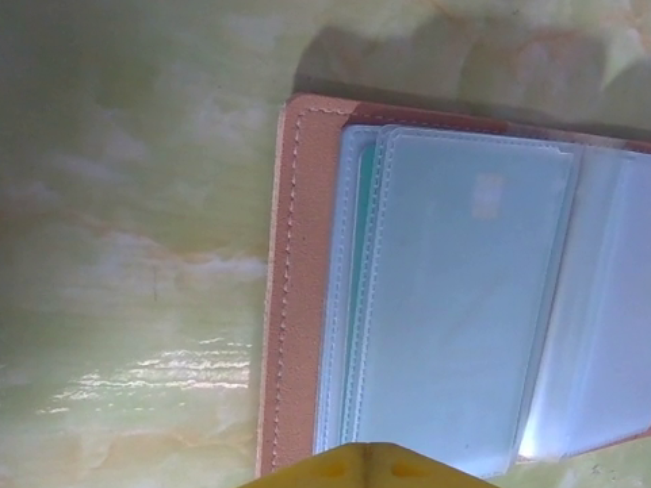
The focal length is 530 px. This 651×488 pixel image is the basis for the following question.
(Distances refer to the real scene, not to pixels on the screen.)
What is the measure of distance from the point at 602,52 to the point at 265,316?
11.5 cm

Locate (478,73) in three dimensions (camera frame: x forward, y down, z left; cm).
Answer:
(13.0, -4.2, -3.7)

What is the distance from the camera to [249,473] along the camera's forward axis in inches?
5.23

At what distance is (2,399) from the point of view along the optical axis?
10.7cm

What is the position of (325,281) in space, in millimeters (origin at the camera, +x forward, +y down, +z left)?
(122, 9, 0)

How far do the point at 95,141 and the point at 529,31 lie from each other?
0.342 ft

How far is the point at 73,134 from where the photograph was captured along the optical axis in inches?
3.96

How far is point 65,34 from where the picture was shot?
9.7cm

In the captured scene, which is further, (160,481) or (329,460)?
(160,481)

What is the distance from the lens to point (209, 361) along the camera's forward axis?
0.397ft

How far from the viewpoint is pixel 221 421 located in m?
0.126

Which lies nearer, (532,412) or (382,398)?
(382,398)

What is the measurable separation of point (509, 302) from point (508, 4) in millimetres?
74

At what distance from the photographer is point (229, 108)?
0.360 feet

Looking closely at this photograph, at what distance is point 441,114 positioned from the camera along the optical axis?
0.127 metres

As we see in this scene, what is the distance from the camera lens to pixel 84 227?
0.105m

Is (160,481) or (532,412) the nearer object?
(160,481)

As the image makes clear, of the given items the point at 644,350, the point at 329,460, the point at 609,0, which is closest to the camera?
the point at 329,460

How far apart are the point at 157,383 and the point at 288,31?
0.080m

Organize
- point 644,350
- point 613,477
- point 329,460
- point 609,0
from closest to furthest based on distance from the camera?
point 329,460
point 609,0
point 644,350
point 613,477

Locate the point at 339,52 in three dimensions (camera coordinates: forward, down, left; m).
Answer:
(0.115, -0.041, -0.003)

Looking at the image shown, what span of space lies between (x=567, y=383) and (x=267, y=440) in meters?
0.091

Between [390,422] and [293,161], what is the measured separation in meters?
0.070
